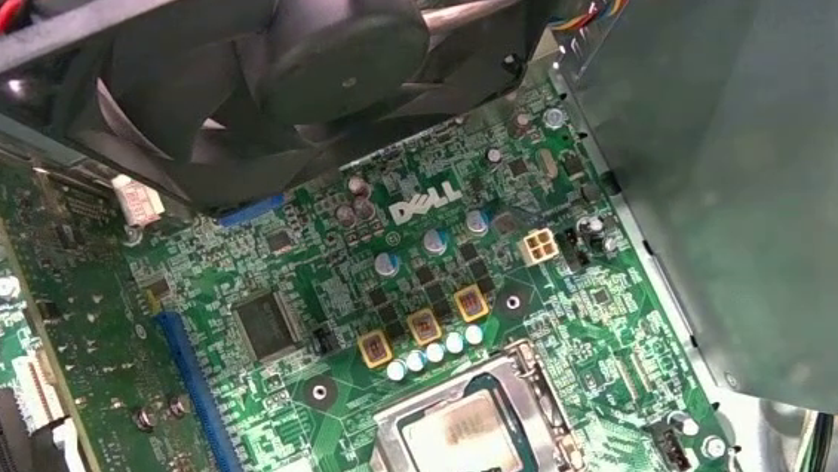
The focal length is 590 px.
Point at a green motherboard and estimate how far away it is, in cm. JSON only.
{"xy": [380, 321], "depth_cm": 20.8}
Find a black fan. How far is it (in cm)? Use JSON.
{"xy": [269, 71], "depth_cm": 10.5}
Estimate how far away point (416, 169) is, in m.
0.215
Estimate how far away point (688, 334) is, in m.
0.219
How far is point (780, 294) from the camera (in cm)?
15.7
